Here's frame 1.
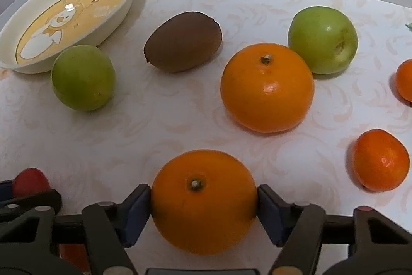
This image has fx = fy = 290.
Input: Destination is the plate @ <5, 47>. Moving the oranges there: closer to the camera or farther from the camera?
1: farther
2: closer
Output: 1: farther
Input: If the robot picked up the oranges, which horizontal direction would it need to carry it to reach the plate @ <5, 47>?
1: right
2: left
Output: 2: left
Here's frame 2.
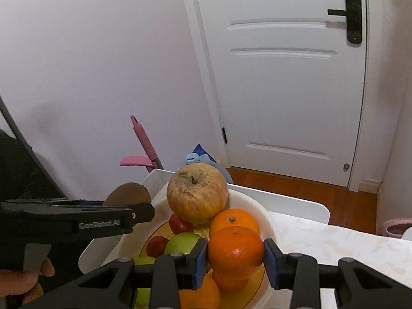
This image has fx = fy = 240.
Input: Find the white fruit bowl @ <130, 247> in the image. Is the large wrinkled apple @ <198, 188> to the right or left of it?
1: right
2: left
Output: 1: right
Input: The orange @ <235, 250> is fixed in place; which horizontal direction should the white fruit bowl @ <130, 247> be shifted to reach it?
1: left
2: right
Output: 2: right
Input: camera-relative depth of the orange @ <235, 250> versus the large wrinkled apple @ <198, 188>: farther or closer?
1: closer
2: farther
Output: 1: closer
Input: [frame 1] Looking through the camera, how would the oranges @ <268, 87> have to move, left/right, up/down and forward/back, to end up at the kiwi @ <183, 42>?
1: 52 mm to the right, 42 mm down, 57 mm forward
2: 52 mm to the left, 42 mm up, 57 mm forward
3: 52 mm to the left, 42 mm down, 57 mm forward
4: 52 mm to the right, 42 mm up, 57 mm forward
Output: 2: 52 mm to the left, 42 mm up, 57 mm forward
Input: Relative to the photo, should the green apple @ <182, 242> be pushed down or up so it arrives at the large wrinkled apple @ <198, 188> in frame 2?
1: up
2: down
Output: 1: up
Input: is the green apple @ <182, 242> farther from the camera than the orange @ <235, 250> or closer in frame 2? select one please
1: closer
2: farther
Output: 2: farther
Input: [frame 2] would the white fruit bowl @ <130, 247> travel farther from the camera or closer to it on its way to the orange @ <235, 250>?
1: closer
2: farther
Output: 1: closer
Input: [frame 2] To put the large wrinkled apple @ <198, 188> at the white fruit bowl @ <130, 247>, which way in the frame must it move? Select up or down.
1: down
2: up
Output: 1: down
